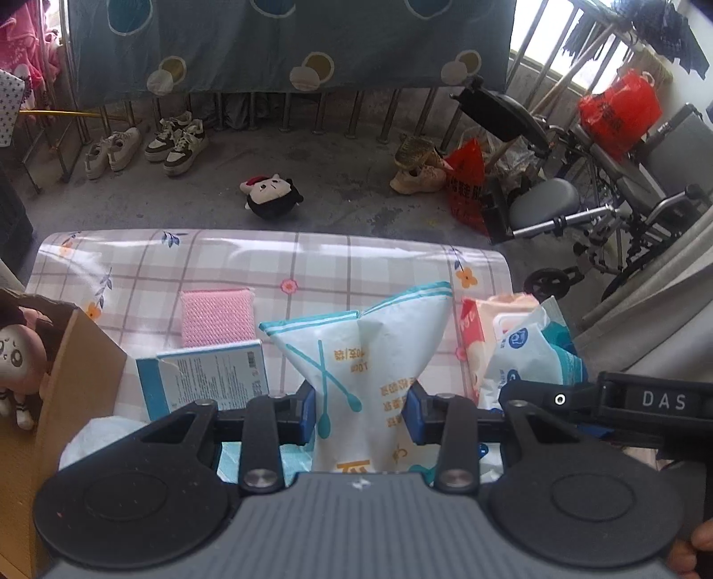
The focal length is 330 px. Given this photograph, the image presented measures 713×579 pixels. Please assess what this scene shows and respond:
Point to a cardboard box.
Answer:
[76,370]

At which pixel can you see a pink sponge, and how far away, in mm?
(216,319), 340 mm

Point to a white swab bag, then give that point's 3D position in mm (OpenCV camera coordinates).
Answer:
[370,352], at (4, 19, 129)

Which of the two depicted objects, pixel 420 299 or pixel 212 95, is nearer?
pixel 420 299

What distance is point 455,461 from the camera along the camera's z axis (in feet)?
0.217

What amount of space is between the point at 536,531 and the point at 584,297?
1.387 m

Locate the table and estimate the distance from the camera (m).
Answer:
(312, 263), 0.437 m

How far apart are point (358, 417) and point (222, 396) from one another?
22.9 cm

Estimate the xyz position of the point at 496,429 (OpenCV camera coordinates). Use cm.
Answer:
(4.1, 3.8, 8.9)

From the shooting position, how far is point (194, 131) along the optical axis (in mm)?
1049

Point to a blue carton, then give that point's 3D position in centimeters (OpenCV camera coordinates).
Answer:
(210, 377), at (-14.7, 7.2, 29.9)

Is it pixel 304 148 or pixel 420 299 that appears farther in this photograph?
pixel 304 148

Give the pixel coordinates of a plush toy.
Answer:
[16,356]

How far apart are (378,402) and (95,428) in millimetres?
251

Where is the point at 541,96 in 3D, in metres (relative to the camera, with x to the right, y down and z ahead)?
(0.840, -0.956, 1.142)

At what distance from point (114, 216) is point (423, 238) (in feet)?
3.656

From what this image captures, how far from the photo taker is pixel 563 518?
4.2 cm

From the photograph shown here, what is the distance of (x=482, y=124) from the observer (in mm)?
866

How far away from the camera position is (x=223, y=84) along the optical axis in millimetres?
1021

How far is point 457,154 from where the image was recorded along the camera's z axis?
3.826ft

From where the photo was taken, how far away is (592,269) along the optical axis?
1.211 metres

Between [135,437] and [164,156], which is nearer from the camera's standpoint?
[135,437]

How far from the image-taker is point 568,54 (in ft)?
3.045
